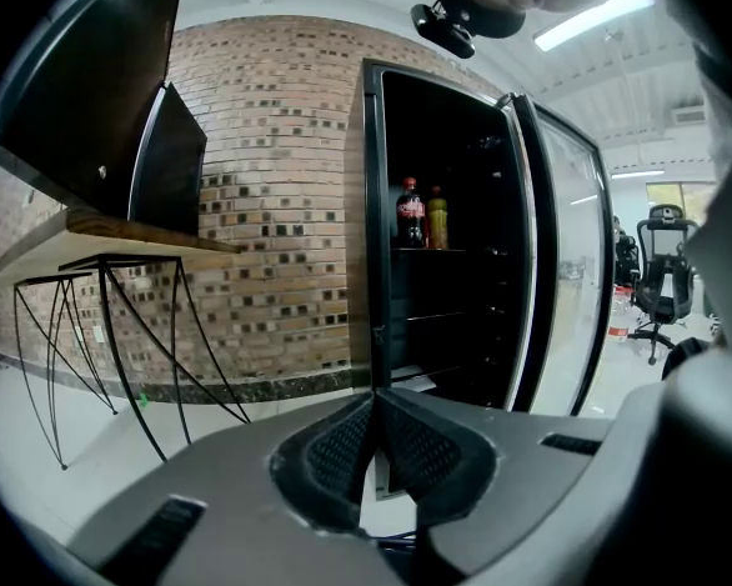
Let me know whether the spot at pixel (292, 209) is farther from the camera than 30 cm. (yes/no)
Answer: Yes
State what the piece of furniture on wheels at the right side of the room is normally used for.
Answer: Sitting at a desk
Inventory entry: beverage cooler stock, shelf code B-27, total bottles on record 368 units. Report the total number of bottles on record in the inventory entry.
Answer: The inventory entry records a total of 368 units.
Give me the depth of the spot at pixel (232, 349).
Answer: 75.6 cm
Depth ordering question: the fridge at (449, 225) in front of the spot at pixel (516, 190) relative to the camera? (yes/no)
Answer: No
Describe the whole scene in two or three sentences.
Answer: A gripper reaches towards a tall black fridge with its glass door open and two bottles standing on a shelf inside. To the left, dark panels or screens stand on a wooden tabletop with thin black metal legs, in front of a brick wall. An office chair is visible on the right, in a bright room with a white ceiling.
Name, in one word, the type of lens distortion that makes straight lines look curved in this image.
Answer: Fisheye
Estimate depth: the spot at pixel (402, 340).
Answer: 62.4 cm
